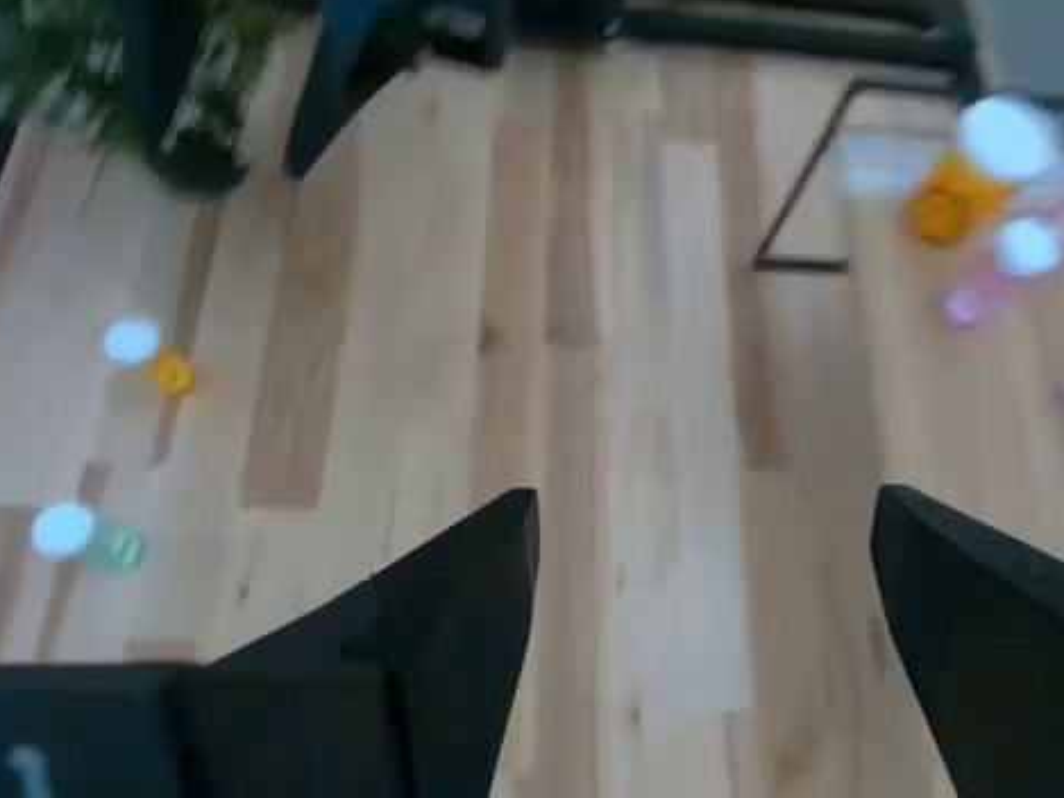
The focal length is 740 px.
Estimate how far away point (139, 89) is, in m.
0.268
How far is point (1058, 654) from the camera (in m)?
0.066
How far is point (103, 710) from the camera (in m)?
0.035
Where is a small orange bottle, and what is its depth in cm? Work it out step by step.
Location: (134, 345)
Endpoints: (110, 326), (194, 379)
Size in the image = sqrt((194 - 110)**2 + (379 - 326)**2) = 99 px
Physical size ~ 5.7 cm
Depth = focal length * physical size / size in the image = 740 * 5.7 / 99 = 42.6 cm
